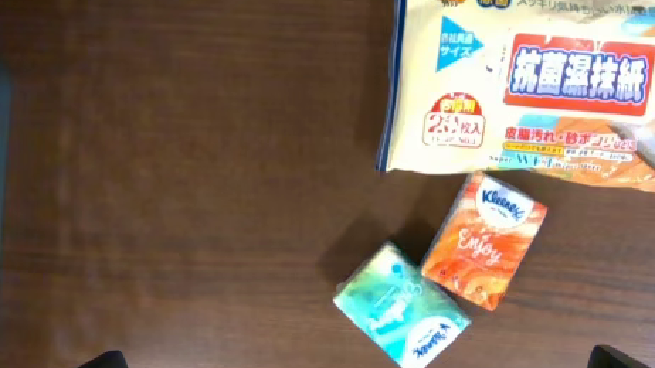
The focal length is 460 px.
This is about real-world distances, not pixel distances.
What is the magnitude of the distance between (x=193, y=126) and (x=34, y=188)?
0.439ft

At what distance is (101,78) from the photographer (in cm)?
35.9

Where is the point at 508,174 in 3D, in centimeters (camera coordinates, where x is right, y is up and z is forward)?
(12.3, 0.6, 30.6)

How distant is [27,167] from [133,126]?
91 millimetres

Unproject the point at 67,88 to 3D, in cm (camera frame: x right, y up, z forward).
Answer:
(-19.4, 7.1, 36.3)

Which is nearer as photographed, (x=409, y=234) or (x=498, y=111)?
(x=498, y=111)

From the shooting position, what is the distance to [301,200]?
0.33 meters

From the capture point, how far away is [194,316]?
33.9cm

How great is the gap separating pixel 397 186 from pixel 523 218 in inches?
3.39

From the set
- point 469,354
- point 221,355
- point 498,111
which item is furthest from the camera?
point 221,355

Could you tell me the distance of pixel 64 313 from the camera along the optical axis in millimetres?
356

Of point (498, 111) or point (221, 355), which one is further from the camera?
point (221, 355)

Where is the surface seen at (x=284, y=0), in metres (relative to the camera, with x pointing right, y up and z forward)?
(-0.030, 0.130, 0.338)

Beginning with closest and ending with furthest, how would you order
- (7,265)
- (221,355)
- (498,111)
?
(498,111)
(221,355)
(7,265)

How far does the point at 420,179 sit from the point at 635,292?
163 mm

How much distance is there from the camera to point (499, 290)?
0.922ft

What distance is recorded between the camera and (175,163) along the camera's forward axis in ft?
1.14

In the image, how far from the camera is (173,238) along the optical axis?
344 millimetres

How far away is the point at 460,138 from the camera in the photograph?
0.949ft

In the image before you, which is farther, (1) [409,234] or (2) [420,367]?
(1) [409,234]

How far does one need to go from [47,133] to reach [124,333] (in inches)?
6.35

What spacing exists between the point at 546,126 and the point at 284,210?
182 millimetres

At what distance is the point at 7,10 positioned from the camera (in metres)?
0.37
